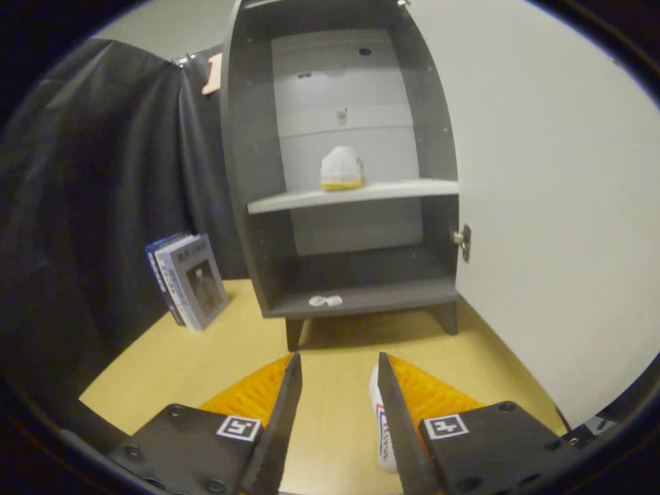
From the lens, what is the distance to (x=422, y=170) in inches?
20.87

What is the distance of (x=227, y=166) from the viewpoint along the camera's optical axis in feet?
1.09

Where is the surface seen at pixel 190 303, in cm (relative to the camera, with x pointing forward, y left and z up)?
(56.7, 36.6, -16.2)

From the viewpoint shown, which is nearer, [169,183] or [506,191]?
[506,191]

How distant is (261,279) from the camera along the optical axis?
1.354ft

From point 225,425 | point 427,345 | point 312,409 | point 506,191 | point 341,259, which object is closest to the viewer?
point 225,425

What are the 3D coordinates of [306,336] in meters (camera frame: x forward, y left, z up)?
(0.543, 0.056, -0.234)

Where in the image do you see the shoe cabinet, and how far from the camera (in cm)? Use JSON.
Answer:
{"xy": [359, 279], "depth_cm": 52.0}

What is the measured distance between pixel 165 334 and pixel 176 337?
0.06m

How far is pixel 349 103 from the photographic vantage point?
1.696 feet

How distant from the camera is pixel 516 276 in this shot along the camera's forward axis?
0.745ft

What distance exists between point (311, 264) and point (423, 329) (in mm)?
328

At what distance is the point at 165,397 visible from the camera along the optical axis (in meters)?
0.33

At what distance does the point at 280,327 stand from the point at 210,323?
228 millimetres

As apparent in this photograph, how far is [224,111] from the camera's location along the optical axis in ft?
0.99

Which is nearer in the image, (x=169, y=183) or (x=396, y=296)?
(x=396, y=296)

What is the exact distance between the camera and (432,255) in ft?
1.89

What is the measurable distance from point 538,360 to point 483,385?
0.18 meters
